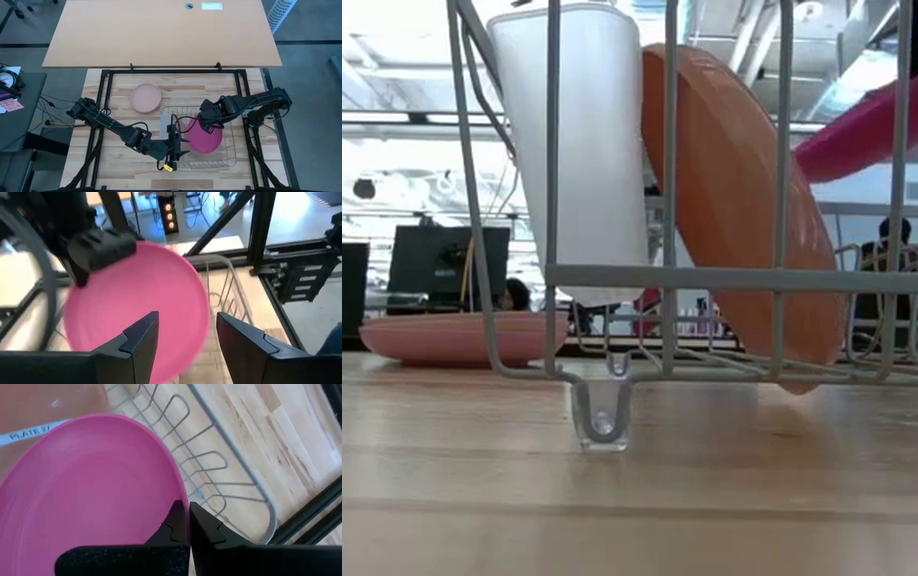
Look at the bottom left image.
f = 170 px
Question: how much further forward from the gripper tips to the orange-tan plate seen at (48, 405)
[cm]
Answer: 19.6 centimetres

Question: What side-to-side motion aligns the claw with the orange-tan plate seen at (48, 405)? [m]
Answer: 0.207 metres to the left

